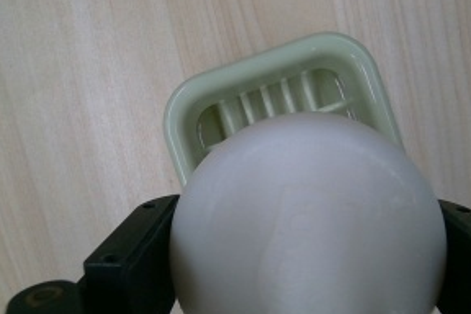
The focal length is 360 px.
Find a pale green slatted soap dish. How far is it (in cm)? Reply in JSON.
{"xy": [291, 76], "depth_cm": 14.0}
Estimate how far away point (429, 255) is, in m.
0.07
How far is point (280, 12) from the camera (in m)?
0.16
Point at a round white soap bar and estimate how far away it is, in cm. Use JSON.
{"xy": [309, 231], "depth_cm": 6.9}
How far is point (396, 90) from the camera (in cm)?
16.4
